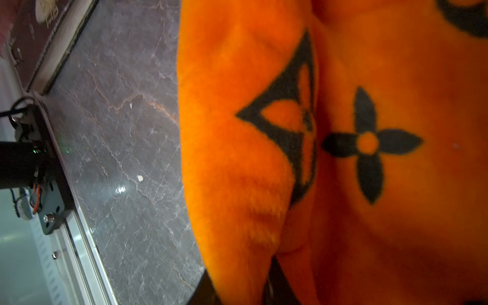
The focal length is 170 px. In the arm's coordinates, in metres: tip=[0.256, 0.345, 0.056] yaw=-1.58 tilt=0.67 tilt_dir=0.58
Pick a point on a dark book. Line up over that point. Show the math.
Dark book: pixel (49, 22)
Going straight down, the gripper lands at: (264, 223)
Error right in the picture ≈ -0.312 m
Error up in the picture ≈ 0.234 m
Picture right, in the arm's axes = (cos(yaw), sin(yaw)) = (cos(-1.58), sin(-1.58)) = (-0.009, -1.000)
Picture up, in the arm's axes = (-sin(yaw), cos(yaw)) = (1.000, -0.009)
Move = error right × picture right + error up × picture up = -0.312 × (-0.009, -1.000) + 0.234 × (1.000, -0.009) = (0.237, 0.310) m
Target = tip + move = (0.256, 0.345) + (0.237, 0.310) = (0.493, 0.655) m
Length of the move = √(0.237² + 0.310²) = 0.390 m
Lined up before moving (within 0.02 m)? 0.390 ≥ 0.02, so no
